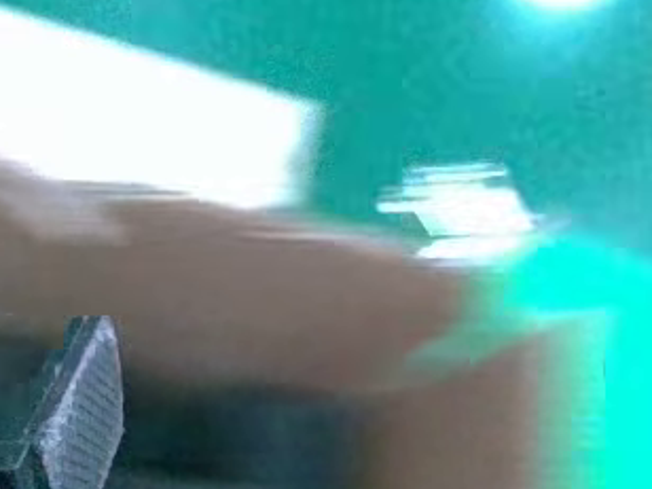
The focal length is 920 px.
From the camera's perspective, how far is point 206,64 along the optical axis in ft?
1.588

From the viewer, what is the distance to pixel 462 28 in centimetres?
53.2

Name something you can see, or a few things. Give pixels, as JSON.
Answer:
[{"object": "carton", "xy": [92, 282]}]

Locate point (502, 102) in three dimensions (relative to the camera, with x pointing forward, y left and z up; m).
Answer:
(0.528, -0.101, 0.080)

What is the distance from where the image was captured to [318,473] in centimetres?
42.0

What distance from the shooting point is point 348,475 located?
0.423 metres

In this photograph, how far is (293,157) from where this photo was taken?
0.485 meters

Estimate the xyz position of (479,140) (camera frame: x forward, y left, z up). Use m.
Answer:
(0.517, -0.086, 0.057)

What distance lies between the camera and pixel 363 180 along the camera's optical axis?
49.2 centimetres

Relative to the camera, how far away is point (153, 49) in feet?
1.565

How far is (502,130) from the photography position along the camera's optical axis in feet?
1.718
